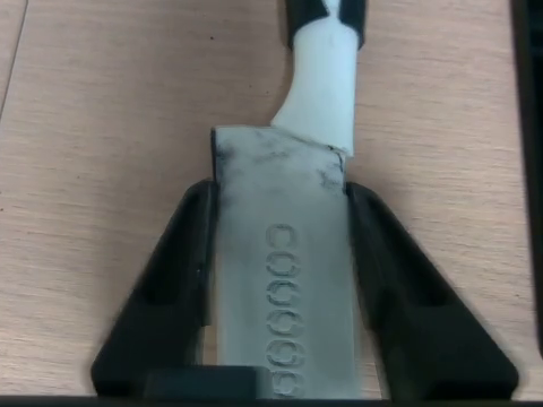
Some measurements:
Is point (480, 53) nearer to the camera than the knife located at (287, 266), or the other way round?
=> The knife located at (287, 266).
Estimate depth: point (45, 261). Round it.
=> 5 inches.
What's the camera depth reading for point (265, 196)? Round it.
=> 5 inches.
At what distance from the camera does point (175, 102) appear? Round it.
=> 6 inches.
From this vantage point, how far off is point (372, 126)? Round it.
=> 6 inches.
